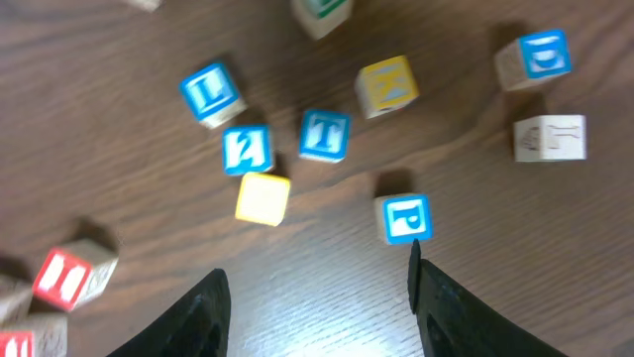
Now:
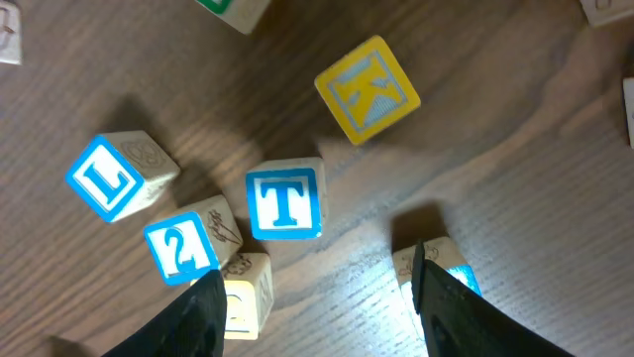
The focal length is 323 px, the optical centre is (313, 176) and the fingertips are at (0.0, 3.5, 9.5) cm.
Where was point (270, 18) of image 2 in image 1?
[335, 35]
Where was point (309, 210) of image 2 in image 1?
[340, 141]
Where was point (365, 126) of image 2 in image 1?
[385, 100]
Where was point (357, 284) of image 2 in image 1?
[345, 216]
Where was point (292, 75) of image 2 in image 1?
[339, 71]
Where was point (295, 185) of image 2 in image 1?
[335, 124]
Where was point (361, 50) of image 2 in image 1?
[393, 59]
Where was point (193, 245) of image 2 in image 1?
[256, 149]
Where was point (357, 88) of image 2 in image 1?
[385, 79]
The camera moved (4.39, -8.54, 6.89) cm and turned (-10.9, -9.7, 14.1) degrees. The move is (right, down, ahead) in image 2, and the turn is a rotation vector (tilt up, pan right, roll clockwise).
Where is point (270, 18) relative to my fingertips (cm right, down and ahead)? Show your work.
In image 1: (335, 35)
Lens distortion: small
Without the rotation = (335, 35) rotated by (10.9, 9.7, -14.1) degrees = (348, -57)
Parallax in x = 348 - 270 = 78 px
Pixels from centre = 348 - 313 = 35 px
Depth = (focal length * move right - pixels from centre * move ahead) / parallax = (323 * 4.39 - 35 * 6.89) / 78 = (1417.97 - 241.15) / 78 = 1176.82 / 78 = 15.1 cm
Right of the camera = (x - centre x) * depth / focal length = (270 - 313) * 15.1 / 323 = -2.0 cm
Down from the camera = (y - centre y) * depth / focal length = (18 - 176) * 15.1 / 323 = -7.4 cm
Offset = (right, down, depth) - fingertips = (-2.0, -7.4, 15.1) - (0.0, 3.5, 9.5) = (-2.0, -10.9, 5.6) cm
Between the fingers? no
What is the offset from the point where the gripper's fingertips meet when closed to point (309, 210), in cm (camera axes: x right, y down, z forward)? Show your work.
In image 1: (340, 141)
Lens distortion: small
Without the rotation = (340, 141) rotated by (10.9, 9.7, -14.1) degrees = (380, 62)
Parallax in y = 62 - 210 = -148 px
Pixels from centre = 62 - 176 = -114 px
Depth = (focal length * move down - pixels from centre * move ahead) / parallax = (323 * (-8.54) - (-114) * 6.89) / (-148) = (-2758.42 - (-785.46)) / (-148) = -1972.96 / (-148) = 13.3 cm
Right of the camera = (x - centre x) * depth / focal length = (309 - 313) * 13.3 / 323 = -0.2 cm
Down from the camera = (y - centre y) * depth / focal length = (210 - 176) * 13.3 / 323 = 1.4 cm
Offset = (right, down, depth) - fingertips = (-0.2, 1.4, 13.3) - (0.0, 3.5, 9.5) = (-0.2, -2.1, 3.8) cm
Between the fingers? no
